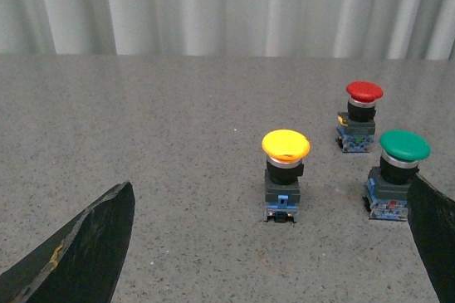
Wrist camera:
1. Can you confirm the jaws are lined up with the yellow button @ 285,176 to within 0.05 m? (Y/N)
N.
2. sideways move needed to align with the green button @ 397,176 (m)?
0.125 m to the right.
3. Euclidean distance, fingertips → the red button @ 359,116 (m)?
0.293 m.
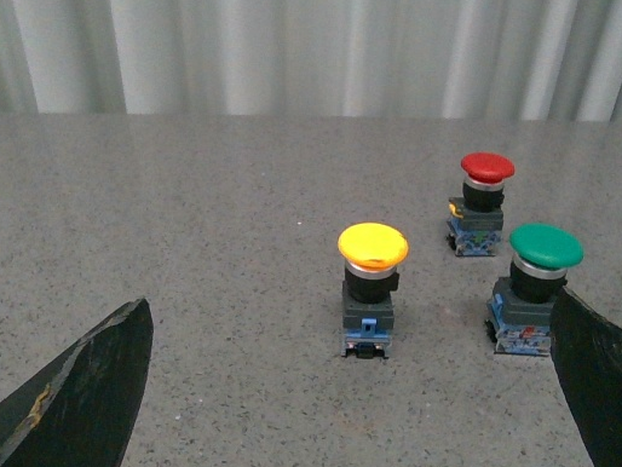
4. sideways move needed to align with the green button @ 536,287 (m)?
0.125 m to the right.
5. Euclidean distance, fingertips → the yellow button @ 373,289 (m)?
0.173 m.
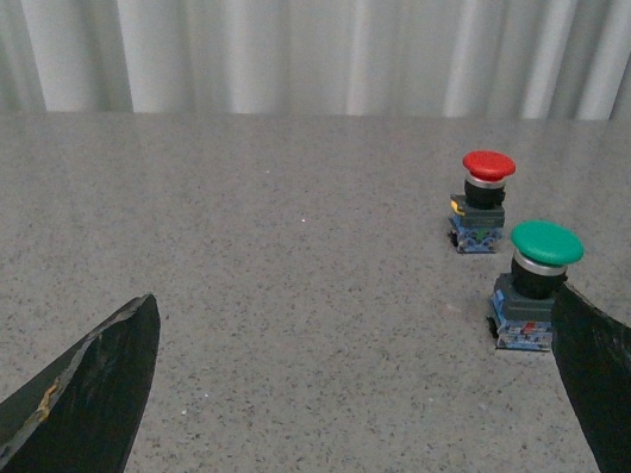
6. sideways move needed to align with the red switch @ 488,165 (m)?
0.128 m to the right.
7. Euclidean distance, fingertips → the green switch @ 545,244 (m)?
0.206 m.
